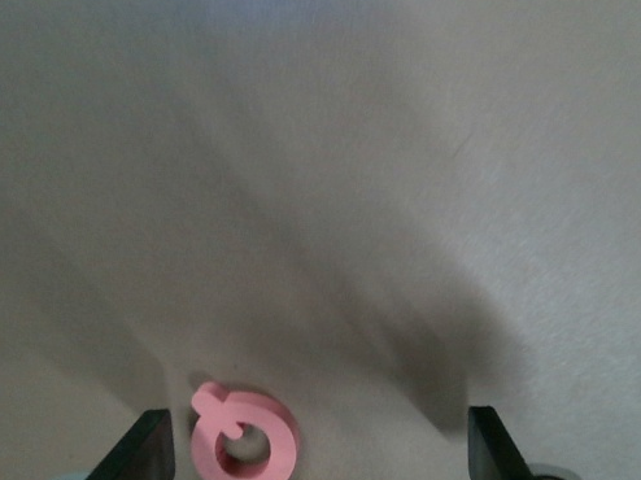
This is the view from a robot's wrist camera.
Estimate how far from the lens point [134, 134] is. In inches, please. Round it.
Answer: 6 inches.
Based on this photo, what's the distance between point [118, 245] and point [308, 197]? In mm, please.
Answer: 60 millimetres.
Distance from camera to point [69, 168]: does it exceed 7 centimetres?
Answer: Yes.
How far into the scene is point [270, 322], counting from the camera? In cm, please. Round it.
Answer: 16 centimetres.
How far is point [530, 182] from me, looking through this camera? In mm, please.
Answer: 140 millimetres.
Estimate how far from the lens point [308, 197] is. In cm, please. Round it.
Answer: 15 centimetres.
